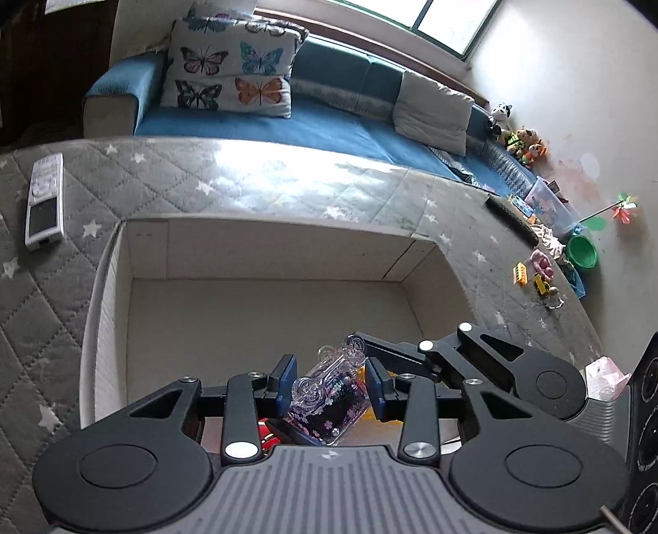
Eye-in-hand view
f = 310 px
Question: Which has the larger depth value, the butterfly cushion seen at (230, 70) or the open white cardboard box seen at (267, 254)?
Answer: the butterfly cushion

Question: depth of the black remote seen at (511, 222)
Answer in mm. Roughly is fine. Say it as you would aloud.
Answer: five hundred ninety-five millimetres

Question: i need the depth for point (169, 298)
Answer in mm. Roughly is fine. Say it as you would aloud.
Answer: two hundred seventeen millimetres

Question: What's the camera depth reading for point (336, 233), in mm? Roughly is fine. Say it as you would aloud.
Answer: two hundred forty-five millimetres

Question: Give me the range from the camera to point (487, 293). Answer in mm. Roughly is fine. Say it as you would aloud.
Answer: three hundred ninety-five millimetres

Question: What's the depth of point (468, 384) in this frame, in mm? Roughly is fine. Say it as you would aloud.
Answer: eighty-six millimetres

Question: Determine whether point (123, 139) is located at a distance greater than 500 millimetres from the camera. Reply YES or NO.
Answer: NO

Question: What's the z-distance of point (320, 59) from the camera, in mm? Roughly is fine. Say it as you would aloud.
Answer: one thousand three hundred thirteen millimetres

